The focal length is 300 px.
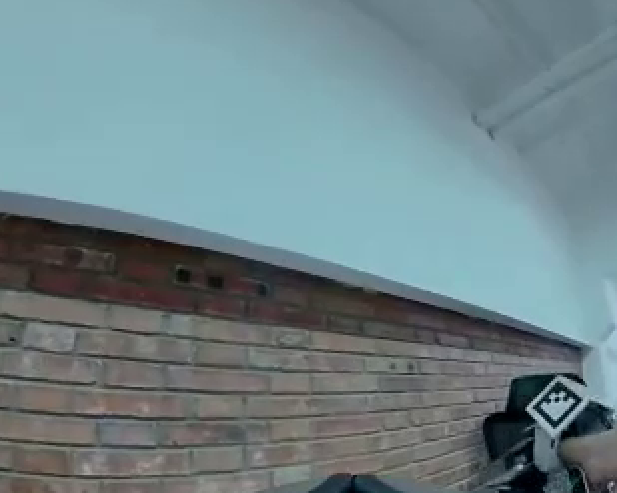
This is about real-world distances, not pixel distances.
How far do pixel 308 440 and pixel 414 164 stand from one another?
104.1 centimetres

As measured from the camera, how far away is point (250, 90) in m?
0.861

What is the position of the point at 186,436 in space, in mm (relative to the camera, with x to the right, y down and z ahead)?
(-269, 379, 531)

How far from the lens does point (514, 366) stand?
124.6cm

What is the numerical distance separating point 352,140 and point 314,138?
0.161m

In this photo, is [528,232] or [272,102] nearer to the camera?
[272,102]

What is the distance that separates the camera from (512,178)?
1.867 metres

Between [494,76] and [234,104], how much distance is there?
212.8 cm

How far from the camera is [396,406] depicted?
804 millimetres

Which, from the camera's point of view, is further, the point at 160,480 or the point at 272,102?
the point at 272,102

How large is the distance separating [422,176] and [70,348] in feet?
3.988

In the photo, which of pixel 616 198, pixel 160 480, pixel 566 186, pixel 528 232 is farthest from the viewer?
pixel 566 186

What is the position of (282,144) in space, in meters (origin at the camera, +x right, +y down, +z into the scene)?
(-0.071, -0.274, 0.830)

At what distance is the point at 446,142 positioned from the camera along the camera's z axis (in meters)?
1.427

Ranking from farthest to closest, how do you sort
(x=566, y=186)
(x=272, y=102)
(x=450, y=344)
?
(x=566, y=186) → (x=450, y=344) → (x=272, y=102)

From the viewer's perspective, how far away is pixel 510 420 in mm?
843

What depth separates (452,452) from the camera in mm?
830

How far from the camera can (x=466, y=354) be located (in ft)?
3.527

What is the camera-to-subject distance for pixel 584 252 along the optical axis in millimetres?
2380

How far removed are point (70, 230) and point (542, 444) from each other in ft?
3.032

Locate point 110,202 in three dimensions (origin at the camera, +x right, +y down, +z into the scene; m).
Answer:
(-0.371, -0.097, 0.543)

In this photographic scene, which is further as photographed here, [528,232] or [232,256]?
[528,232]

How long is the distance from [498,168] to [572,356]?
167.3cm
